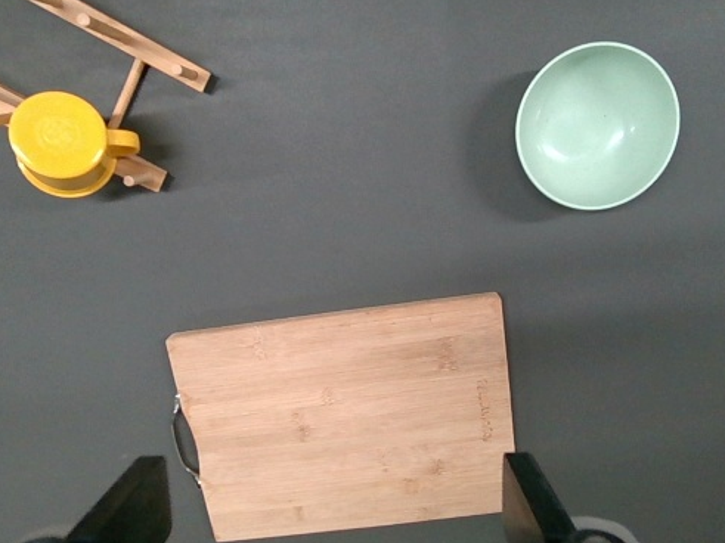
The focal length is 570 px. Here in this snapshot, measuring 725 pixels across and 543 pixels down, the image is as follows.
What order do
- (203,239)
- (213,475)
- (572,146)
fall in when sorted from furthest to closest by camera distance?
(213,475)
(203,239)
(572,146)

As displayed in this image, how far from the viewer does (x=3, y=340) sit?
59.0 centimetres

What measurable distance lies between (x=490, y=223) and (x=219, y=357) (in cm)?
29.7

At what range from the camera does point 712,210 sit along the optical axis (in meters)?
0.533

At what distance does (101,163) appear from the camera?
46.3 centimetres

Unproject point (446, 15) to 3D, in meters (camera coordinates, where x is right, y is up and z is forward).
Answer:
(0.075, 0.226, 0.503)

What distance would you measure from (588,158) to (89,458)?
1.949 ft

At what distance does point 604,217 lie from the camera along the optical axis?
1.767ft

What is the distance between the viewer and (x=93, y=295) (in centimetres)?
57.5

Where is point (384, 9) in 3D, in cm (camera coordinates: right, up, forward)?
(2.0, 23.1, 50.4)

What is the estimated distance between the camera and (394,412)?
57.8 cm

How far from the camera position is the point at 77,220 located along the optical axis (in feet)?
1.831

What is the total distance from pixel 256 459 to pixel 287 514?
0.072 m

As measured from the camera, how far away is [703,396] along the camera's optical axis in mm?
576

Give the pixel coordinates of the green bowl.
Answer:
(597, 124)

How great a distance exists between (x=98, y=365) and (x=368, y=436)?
28.8 cm

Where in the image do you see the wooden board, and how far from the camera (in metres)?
(341, 418), 0.581 metres

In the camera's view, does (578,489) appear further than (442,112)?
Yes

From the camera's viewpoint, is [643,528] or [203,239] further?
[643,528]
